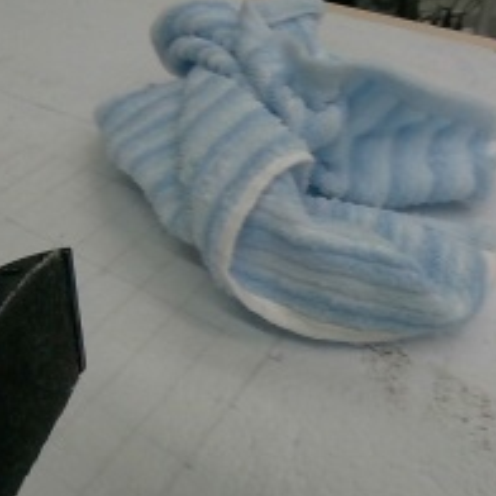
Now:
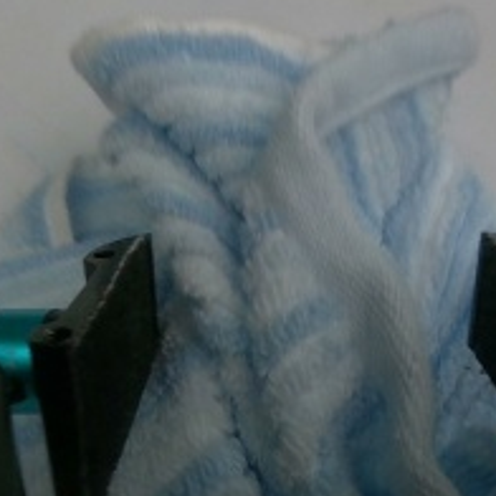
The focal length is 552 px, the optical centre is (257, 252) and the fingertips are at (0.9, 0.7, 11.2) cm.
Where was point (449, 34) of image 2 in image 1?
out of view
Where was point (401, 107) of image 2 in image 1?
[293, 24]
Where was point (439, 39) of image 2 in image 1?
out of view
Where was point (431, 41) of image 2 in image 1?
out of view
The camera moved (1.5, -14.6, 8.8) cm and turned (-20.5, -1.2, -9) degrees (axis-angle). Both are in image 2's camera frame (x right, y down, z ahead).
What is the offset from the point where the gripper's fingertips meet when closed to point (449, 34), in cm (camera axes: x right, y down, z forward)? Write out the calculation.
Same point in image 1: out of view, so can't triangulate
Depth ≈ 10.1 cm
Right of the camera = (x − centre x) × depth / focal length = (449 − 257) × 10.1 / 552 = 3.5 cm
Down from the camera = (y − centre y) × depth / focal length = (34 − 252) × 10.1 / 552 = -4.0 cm
From the fingertips = (right, down, depth) − fingertips = (3.5, -4.0, 10.1) − (0.9, 0.7, 11.2) = (2.6, -4.7, -1.1) cm
Between the fingers? no
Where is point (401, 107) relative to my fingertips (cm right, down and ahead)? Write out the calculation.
Same point in image 1: (293, 24)
Lens distortion: small
Without the rotation = (293, 24) rotated by (20.5, 1.2, 9) degrees = (378, -249)
Disparity in y = -249 − 107 = -356 px
Pixels from centre = -249 − 252 = -501 px
Depth = (focal length × move down − pixels from centre × move ahead) / disparity = (552 × (-14.6) − (-501) × 8.8) / (-356) = (-8059.2 − (-4408.8)) / (-356) = -3650.4 / (-356) = 10.3 cm
Right of the camera = (x − centre x) × depth / focal length = (401 − 257) × 10.3 / 552 = 2.7 cm
Down from the camera = (y − centre y) × depth / focal length = (107 − 252) × 10.3 / 552 = -2.7 cm
From the fingertips = (right, down, depth) − fingertips = (2.7, -2.7, 10.3) − (0.9, 0.7, 11.2) = (1.8, -3.4, -0.9) cm
Between the fingers? no
